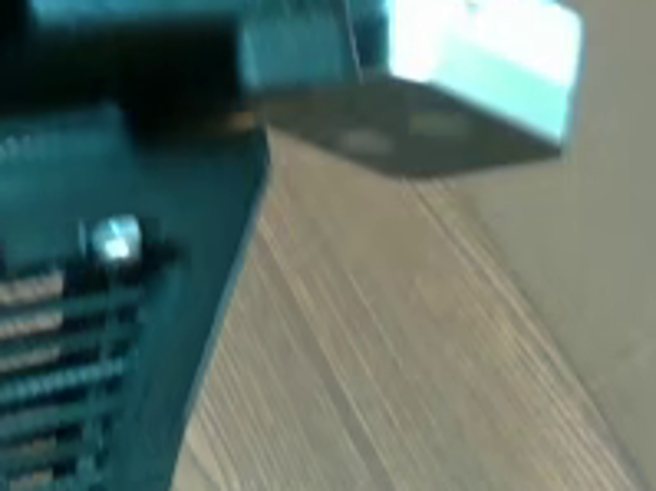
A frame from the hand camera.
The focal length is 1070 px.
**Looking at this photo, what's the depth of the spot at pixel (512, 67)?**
around 174 millimetres

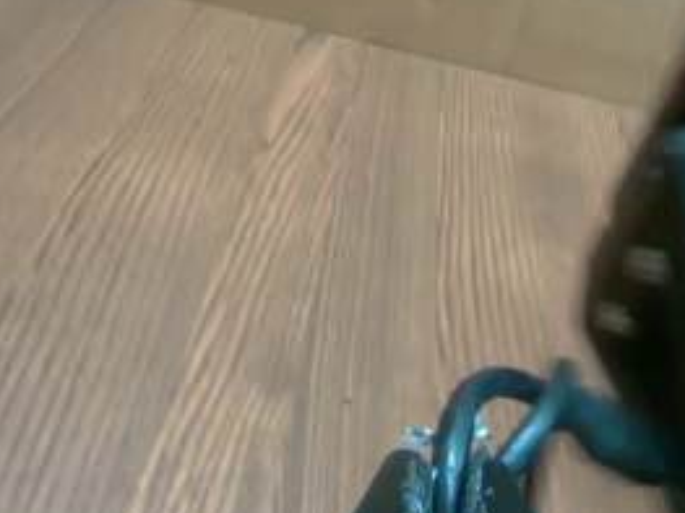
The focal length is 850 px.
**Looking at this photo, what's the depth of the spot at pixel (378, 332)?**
around 609 millimetres

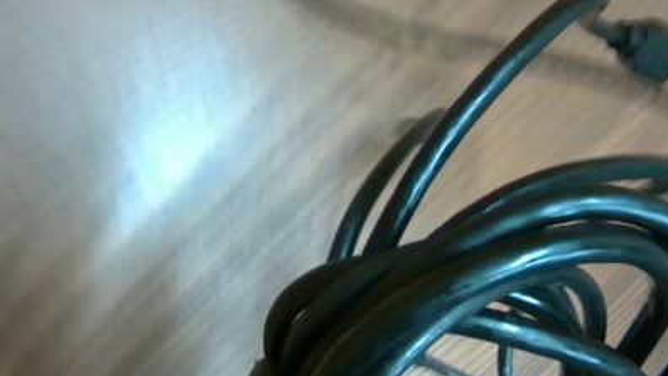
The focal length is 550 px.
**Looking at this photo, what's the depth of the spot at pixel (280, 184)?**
around 261 millimetres

